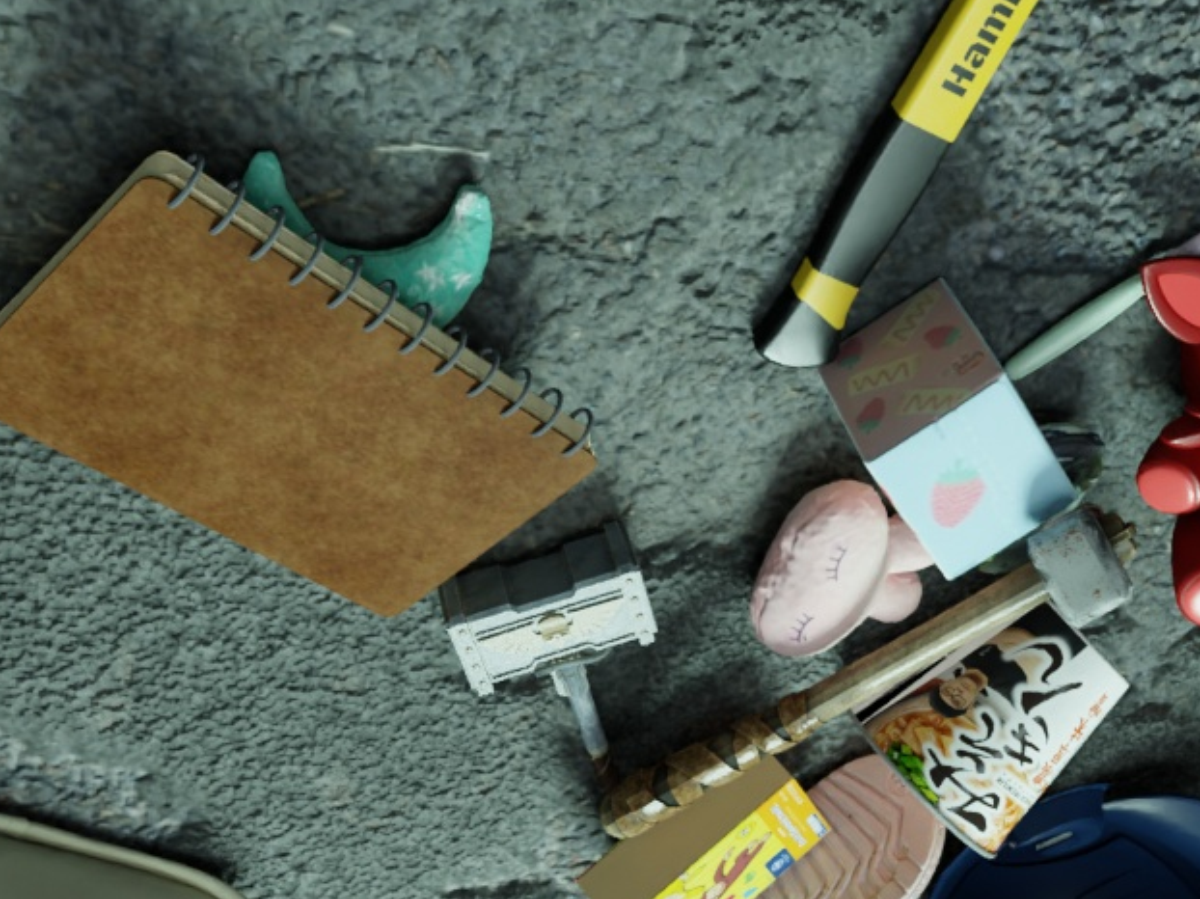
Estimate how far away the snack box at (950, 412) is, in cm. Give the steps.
Edge pixels: (872, 321), (1014, 544)
Physical span parallel to the image plane ~ 12.9 cm
Span in pixels = sqrt((1014 - 872)**2 + (544 - 321)**2) = 264 px
Focal length ~ 1770 px
Depth = focal length * physical span / span in pixels = 1770 * 12.9 / 264 = 86.5 cm
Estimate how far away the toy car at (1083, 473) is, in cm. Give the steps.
Edge pixels: (1067, 421), (1001, 575)
Physical span parallel to the image plane ~ 9.0 cm
Span in pixels = sqrt((1067 - 1001)**2 + (575 - 421)**2) = 168 px
Depth = focal length * physical span / span in pixels = 1770 * 9.0 / 168 = 94.8 cm
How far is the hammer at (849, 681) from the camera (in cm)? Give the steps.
Edge pixels: (602, 823), (1132, 529)
Physical span parallel to the image plane ~ 31.4 cm
Span in pixels = sqrt((1132 - 602)**2 + (823 - 529)**2) = 606 px
Depth = focal length * physical span / span in pixels = 1770 * 31.4 / 606 = 91.7 cm
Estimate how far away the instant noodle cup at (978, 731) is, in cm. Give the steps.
Edge pixels: (917, 794), (1085, 638)
Physical span parallel to the image plane ~ 12.8 cm
Span in pixels = sqrt((1085 - 917)**2 + (794 - 638)**2) = 229 px
Depth = focal length * physical span / span in pixels = 1770 * 12.8 / 229 = 98.9 cm
